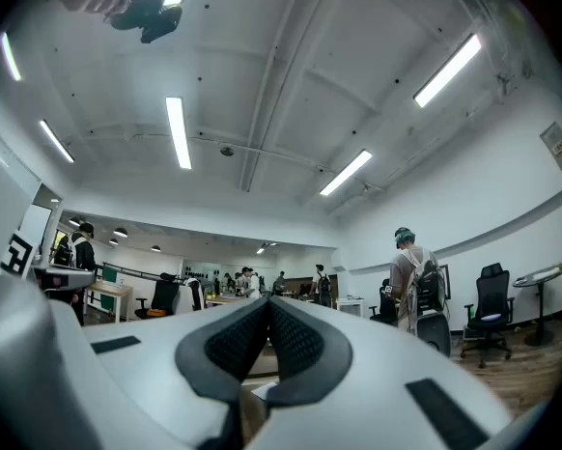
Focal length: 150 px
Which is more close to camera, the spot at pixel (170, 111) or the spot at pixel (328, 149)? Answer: the spot at pixel (170, 111)
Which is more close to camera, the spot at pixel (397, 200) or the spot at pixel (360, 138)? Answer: the spot at pixel (360, 138)
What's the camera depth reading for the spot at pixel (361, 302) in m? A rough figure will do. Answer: 2.8 meters
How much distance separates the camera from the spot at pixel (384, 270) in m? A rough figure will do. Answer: 2.9 meters
